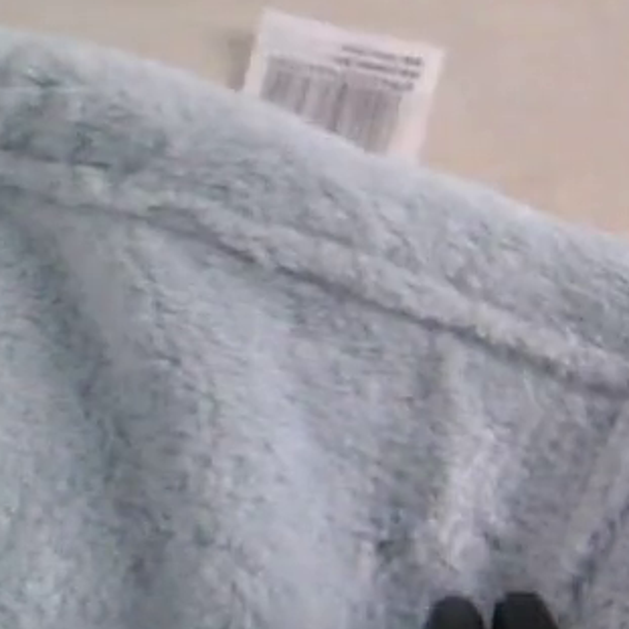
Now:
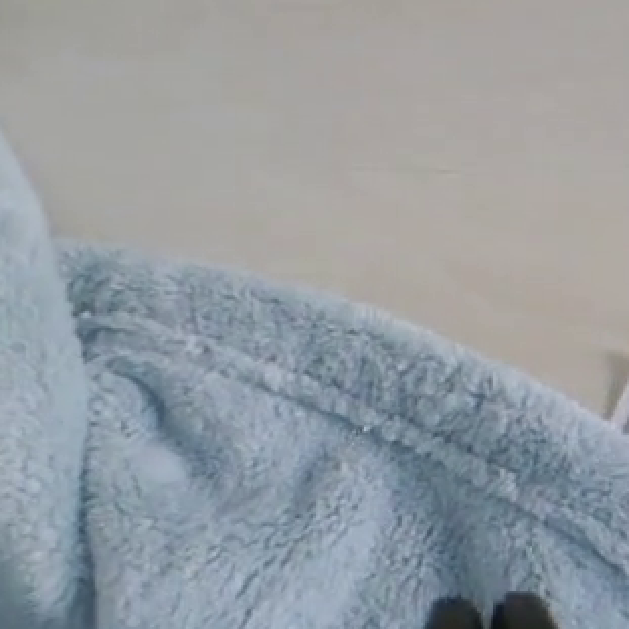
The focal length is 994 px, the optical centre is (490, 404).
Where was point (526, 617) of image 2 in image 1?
on the gripper
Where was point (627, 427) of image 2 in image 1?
[245, 93]
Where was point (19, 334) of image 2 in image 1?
out of view
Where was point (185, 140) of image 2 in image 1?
out of view
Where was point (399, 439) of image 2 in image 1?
out of view
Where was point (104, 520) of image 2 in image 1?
out of view
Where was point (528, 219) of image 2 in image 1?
out of view
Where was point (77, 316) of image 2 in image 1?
out of view
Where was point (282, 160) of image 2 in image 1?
out of view
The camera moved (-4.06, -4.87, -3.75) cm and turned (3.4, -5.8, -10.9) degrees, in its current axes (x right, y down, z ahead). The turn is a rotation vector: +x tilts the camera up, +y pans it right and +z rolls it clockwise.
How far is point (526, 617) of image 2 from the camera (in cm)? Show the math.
Match in image 1: it moves with the camera, so can't triangulate
Estimated depth ≈ 11.0 cm
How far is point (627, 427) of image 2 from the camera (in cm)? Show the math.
Match in image 1: (245, 93)
Lens distortion: small
Corrected for the turn = (245, 93) rotated by (-3.4, 5.8, 10.9) degrees = (407, 131)
Shift in y = 131 - 427 = -296 px
Pixels from centre = 131 - 404 = -273 px
Depth = (focal length × move down - pixels from centre × move ahead) / shift = (994 × (-4.87) - (-273) × (-3.75)) / (-296) = (-4840.78 - 1023.75) / (-296) = -5864.53 / (-296) = 19.8 cm
